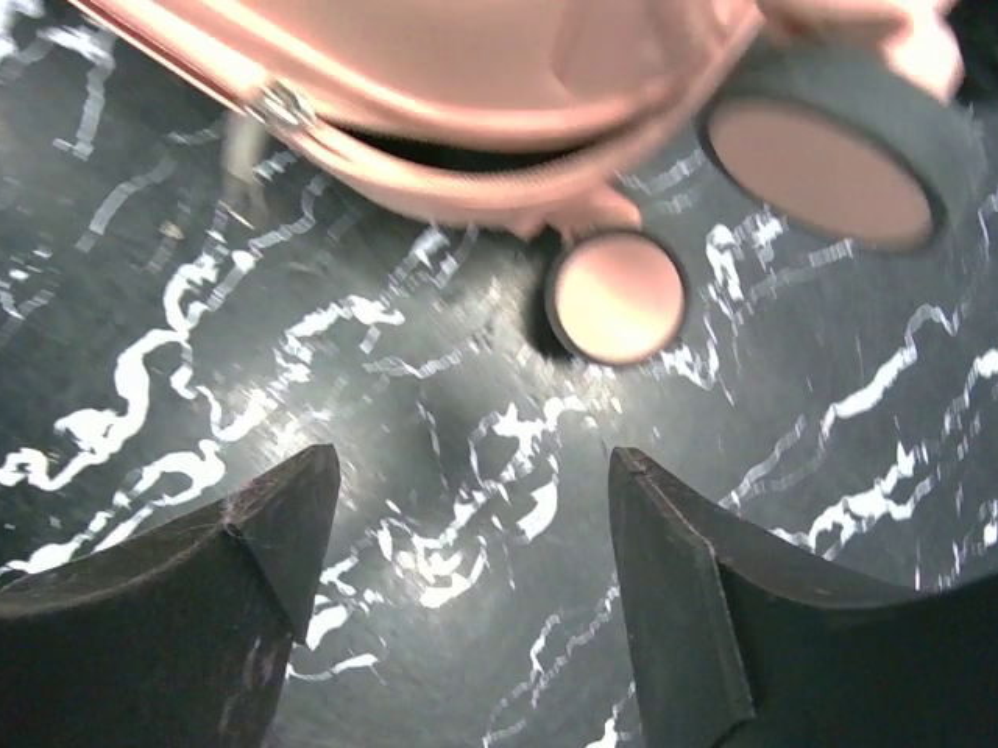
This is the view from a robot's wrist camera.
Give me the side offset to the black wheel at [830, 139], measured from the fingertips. Right: 2.6 inches.
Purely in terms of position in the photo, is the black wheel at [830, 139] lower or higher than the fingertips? Higher.
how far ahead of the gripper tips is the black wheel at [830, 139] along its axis 1.1 inches.
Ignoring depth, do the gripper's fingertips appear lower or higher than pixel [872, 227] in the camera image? Lower.
